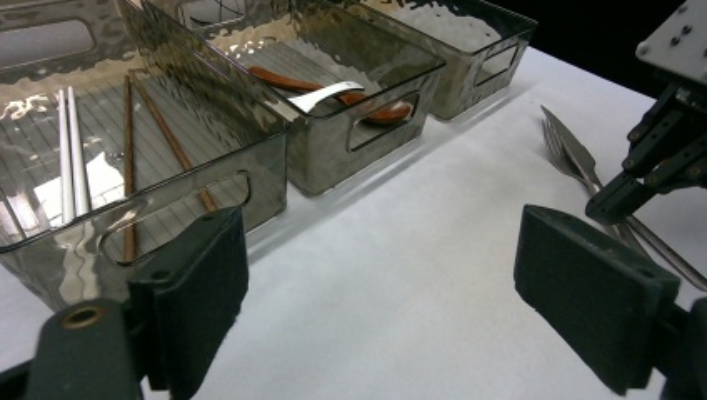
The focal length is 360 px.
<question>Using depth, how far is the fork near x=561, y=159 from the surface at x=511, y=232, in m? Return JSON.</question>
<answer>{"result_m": 0.129}</answer>
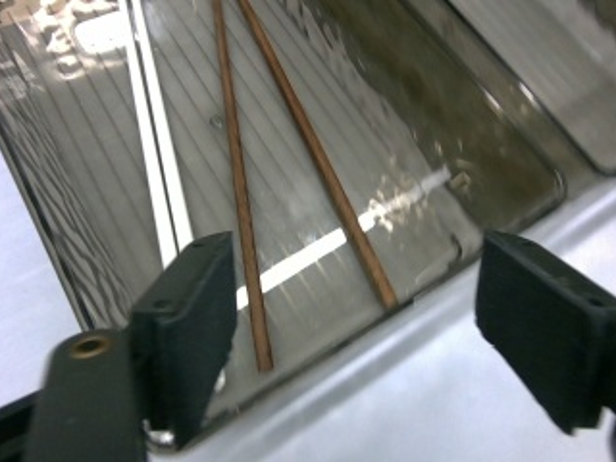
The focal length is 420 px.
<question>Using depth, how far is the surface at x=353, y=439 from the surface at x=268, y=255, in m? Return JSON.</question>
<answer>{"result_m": 0.089}</answer>
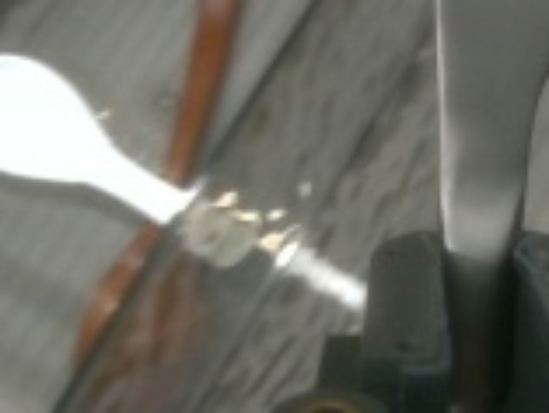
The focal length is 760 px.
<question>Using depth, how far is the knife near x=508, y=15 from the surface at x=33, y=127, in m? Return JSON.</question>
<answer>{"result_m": 0.245}</answer>
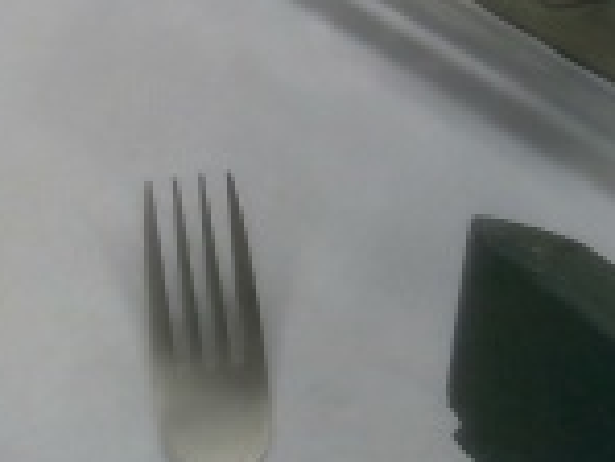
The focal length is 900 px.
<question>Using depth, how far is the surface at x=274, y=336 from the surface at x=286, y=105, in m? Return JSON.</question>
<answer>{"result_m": 0.052}</answer>
